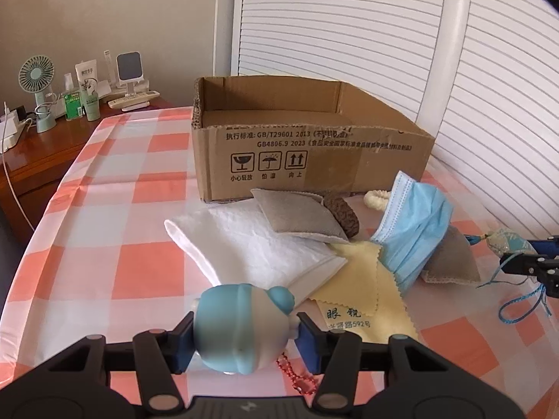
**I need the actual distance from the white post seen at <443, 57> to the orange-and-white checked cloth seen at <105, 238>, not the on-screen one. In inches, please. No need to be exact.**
roughly 22 in

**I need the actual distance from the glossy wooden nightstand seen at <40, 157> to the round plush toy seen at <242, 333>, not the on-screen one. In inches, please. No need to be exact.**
roughly 23 in

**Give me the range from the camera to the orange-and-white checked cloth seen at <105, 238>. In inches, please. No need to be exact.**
roughly 9 in

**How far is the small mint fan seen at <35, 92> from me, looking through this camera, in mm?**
roughly 481 mm

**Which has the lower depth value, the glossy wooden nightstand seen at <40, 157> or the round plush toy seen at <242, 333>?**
the round plush toy

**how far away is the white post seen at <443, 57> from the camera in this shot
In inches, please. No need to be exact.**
roughly 13 in

